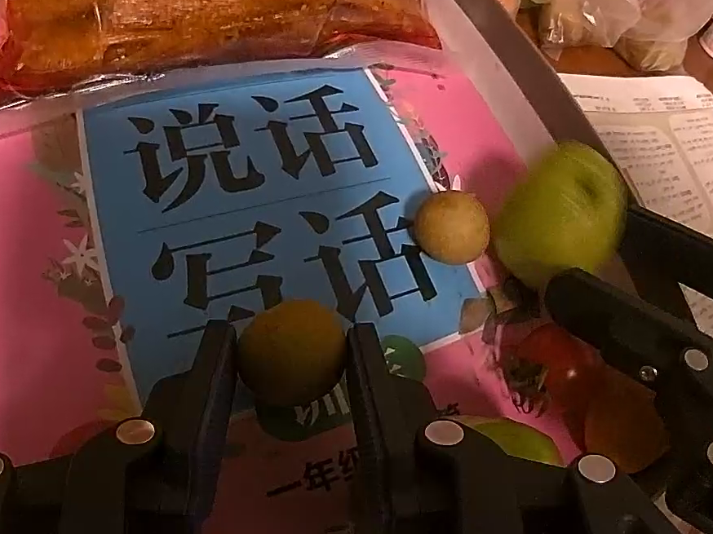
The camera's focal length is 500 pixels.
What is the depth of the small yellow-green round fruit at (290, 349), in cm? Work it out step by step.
Real size ≈ 2.4 cm
Edges: (271, 308), (314, 399)
Size in pixels = sqrt((314 - 271)^2 + (399 - 308)^2) = 101 px
Distance from the camera = focal length * real size / size in pixels = 500 * 2.4 / 101 = 11.9 cm
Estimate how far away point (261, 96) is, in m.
0.180
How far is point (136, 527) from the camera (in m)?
0.061
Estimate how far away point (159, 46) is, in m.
0.157
